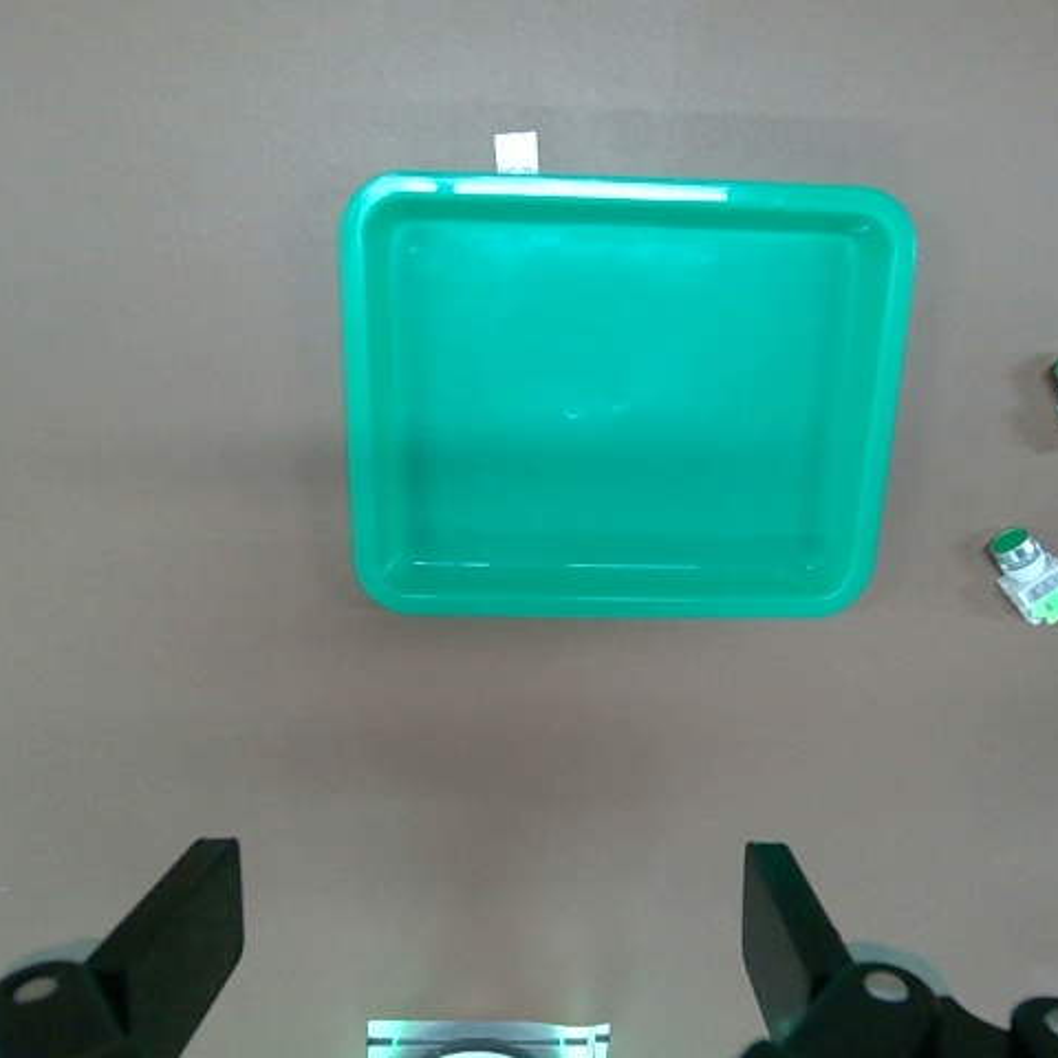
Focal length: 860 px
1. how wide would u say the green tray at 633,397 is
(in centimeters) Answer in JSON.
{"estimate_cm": 33.1}
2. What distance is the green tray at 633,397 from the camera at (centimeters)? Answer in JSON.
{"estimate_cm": 54.0}
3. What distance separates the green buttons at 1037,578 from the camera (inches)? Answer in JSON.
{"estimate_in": 22.2}
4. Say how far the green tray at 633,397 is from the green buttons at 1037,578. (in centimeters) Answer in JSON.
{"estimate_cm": 29.5}
